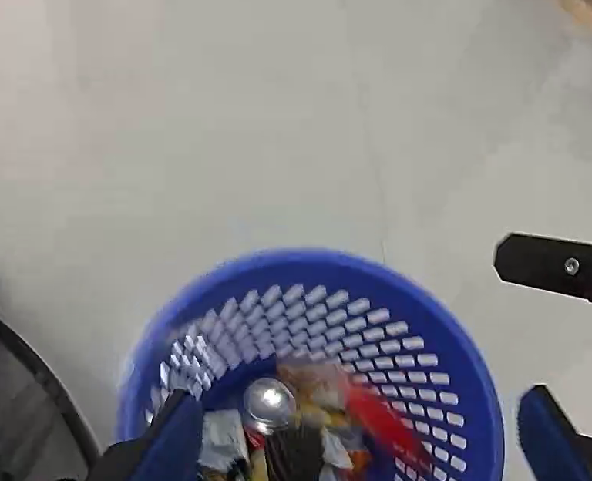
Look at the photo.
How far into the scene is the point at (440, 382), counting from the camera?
That's 34.0cm.
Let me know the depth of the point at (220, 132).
Depth: 71.2cm.
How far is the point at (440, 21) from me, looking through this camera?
It's 106.5cm away.
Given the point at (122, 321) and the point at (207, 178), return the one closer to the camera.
The point at (122, 321).
